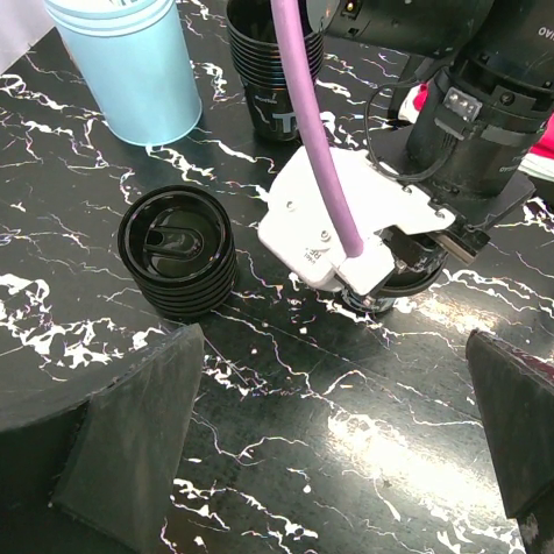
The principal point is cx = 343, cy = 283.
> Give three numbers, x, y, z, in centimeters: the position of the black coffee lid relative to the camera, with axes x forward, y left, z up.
[37.9, 14.1, 3.7]
